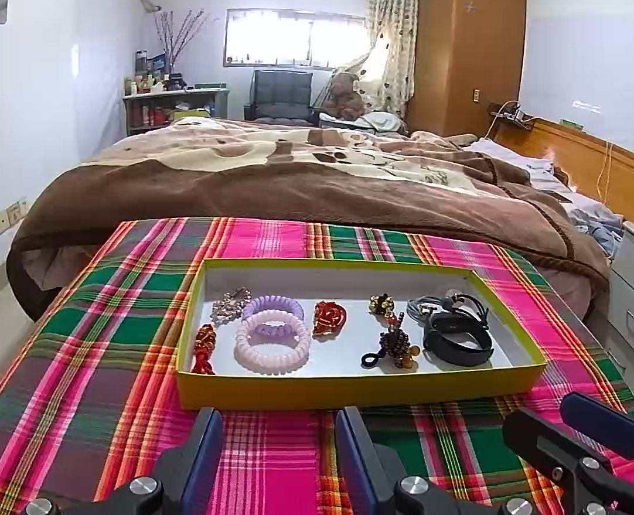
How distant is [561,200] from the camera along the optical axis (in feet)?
4.02

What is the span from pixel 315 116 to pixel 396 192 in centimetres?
190.3

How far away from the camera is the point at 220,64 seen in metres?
2.64

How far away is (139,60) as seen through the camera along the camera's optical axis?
236.2 cm

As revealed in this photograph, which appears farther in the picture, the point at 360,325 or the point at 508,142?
the point at 508,142

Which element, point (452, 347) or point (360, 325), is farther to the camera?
point (360, 325)

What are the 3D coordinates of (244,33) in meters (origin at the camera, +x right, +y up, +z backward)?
(-0.541, 1.933, -2.590)

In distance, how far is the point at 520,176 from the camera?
1.36 meters

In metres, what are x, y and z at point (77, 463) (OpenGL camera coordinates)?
(-0.142, -0.117, -0.151)

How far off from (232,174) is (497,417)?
77.4cm

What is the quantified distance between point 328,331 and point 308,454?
0.12 meters

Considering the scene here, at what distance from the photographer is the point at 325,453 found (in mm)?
191

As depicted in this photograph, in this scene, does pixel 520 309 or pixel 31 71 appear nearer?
pixel 520 309

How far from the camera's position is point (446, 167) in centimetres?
129.2

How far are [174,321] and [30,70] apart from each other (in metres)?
1.82

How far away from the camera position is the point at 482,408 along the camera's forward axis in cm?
23.6

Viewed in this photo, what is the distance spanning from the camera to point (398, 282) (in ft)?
1.18

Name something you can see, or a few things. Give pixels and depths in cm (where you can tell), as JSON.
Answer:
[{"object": "pink coil bracelet", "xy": [271, 345]}, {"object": "plaid table", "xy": [122, 394], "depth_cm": 20.6}, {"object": "brown blanket", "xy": [286, 177], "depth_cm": 90.1}, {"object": "purple coil bracelet", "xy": [272, 304]}, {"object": "beaded charm", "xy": [394, 347], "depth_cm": 26.3}, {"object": "yellow-rimmed tray", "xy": [355, 382], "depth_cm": 21.0}]
